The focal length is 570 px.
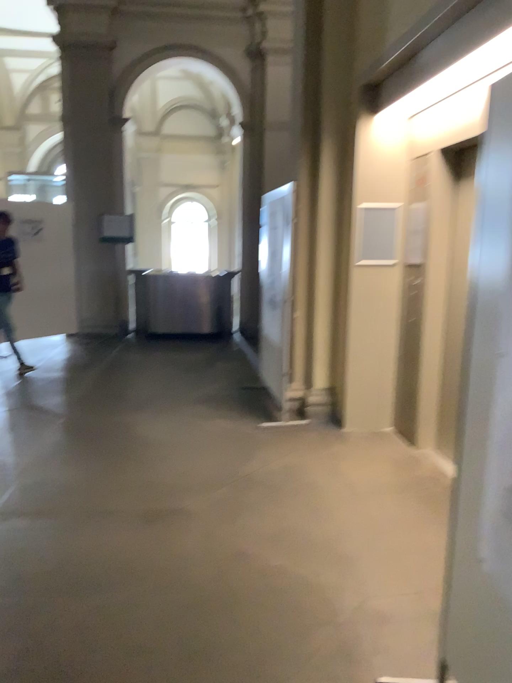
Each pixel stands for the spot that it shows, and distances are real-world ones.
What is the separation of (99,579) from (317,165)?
353cm

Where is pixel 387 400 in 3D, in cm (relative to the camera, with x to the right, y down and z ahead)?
(105, 49, 459)

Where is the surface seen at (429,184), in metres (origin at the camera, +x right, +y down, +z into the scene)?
(1.19, -1.08, 3.94)

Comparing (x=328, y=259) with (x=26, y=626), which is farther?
(x=328, y=259)

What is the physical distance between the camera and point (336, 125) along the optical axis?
4594mm

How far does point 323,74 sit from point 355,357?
2.31 m

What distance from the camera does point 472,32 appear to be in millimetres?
2713

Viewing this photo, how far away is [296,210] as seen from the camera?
4855 mm

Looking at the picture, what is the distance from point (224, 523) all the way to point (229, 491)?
0.40 m

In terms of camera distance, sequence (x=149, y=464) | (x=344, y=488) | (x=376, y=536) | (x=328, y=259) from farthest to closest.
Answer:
(x=328, y=259)
(x=149, y=464)
(x=344, y=488)
(x=376, y=536)

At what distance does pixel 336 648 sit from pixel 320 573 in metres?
0.47

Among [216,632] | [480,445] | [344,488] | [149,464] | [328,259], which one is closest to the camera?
[480,445]

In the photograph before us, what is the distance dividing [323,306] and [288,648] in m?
3.18

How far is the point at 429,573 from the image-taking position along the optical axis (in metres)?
2.57

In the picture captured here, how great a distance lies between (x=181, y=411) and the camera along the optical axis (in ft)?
16.2

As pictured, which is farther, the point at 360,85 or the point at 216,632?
the point at 360,85

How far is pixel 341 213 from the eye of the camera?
466 cm

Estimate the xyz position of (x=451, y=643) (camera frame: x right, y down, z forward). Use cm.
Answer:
(62, 98, 183)

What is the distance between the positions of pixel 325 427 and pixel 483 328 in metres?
3.14

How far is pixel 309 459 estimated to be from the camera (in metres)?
3.94

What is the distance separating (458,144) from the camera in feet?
11.7

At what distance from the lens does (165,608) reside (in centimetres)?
232
